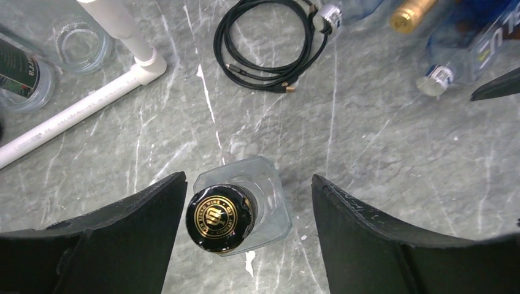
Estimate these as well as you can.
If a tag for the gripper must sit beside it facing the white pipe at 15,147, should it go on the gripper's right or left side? Left
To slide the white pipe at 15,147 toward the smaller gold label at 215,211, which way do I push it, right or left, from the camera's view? Right
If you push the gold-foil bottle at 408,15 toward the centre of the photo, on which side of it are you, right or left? Right
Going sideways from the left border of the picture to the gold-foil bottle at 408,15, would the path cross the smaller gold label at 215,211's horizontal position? Yes
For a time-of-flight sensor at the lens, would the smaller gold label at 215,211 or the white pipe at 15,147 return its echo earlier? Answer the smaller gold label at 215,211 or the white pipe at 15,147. The smaller gold label
